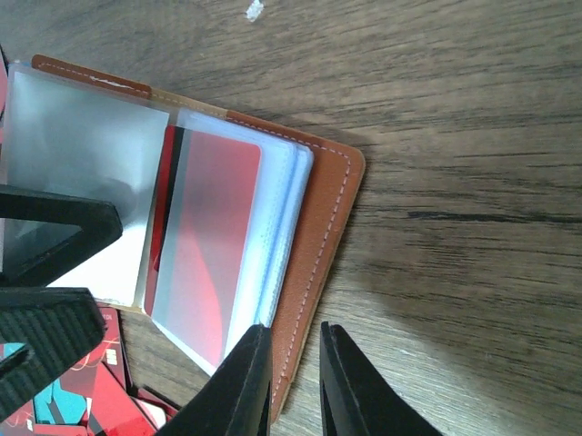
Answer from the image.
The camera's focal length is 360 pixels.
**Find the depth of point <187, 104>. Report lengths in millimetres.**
Roughly 146 mm from the viewpoint.

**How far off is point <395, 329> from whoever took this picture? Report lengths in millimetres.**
Estimated at 105 mm.

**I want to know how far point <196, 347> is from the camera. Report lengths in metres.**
About 0.141 m from the camera.

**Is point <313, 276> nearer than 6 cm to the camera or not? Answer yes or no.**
no

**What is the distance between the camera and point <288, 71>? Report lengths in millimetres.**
Approximately 121 mm.

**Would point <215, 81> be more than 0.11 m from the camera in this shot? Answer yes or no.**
yes

